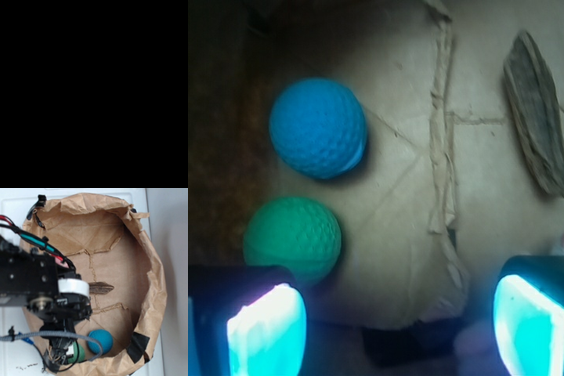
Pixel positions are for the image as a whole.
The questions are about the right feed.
In reality, the blue ball seen at 316,126 is 3.9 centimeters wide.
From the green ball seen at 292,237 to the blue ball seen at 316,126 it is 4.4 centimeters.
The distance between the camera and the blue ball seen at 316,126 comes out to 9.6 centimeters.
